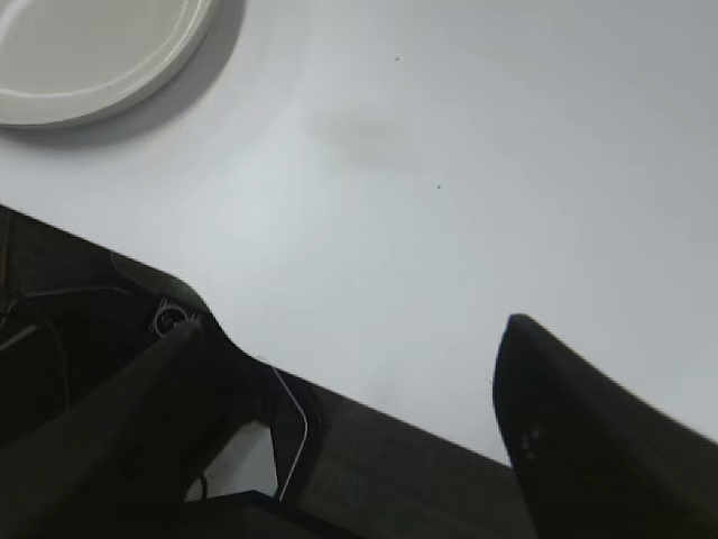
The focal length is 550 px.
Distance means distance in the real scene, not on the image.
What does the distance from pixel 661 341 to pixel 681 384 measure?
0.023 m

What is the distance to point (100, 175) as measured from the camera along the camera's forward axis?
30.3 cm

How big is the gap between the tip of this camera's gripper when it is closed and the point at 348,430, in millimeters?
926

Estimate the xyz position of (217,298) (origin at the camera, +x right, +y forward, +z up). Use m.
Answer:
(-0.076, 0.291, -0.026)

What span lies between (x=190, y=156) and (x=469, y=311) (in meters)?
0.174

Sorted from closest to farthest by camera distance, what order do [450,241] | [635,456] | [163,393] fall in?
[635,456], [163,393], [450,241]

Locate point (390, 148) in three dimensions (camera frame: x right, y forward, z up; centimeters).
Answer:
(1.6, 30.7, 5.6)

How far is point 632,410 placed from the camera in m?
0.082

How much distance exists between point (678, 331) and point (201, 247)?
0.256 m

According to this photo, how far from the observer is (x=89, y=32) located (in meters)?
0.306

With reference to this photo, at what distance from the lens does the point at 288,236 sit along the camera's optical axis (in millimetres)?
297

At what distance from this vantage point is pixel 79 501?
6.6 cm

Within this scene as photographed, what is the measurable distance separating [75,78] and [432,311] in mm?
230

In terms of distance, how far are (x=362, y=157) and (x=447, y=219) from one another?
0.190ft

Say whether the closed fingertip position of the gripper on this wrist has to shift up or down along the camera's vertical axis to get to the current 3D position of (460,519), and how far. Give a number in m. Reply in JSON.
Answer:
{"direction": "down", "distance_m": 0.457}

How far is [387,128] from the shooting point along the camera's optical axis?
0.308 meters

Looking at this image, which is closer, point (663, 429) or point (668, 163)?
point (663, 429)

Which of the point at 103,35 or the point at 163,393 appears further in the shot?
the point at 103,35

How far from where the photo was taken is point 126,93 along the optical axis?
11.25 inches

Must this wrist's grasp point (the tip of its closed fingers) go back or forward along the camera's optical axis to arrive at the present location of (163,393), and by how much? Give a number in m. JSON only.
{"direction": "back", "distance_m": 0.028}

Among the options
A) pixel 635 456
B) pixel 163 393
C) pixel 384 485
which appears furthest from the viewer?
pixel 384 485

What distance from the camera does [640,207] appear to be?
30.3 centimetres

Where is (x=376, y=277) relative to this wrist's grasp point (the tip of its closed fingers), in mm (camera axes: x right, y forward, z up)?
(9, 174, 10)

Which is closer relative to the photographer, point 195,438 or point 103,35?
point 195,438

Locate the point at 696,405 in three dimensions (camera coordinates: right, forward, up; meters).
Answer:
(0.172, 0.285, -0.080)

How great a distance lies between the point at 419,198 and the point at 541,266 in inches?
2.97

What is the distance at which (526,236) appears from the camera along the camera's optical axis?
30.1 cm
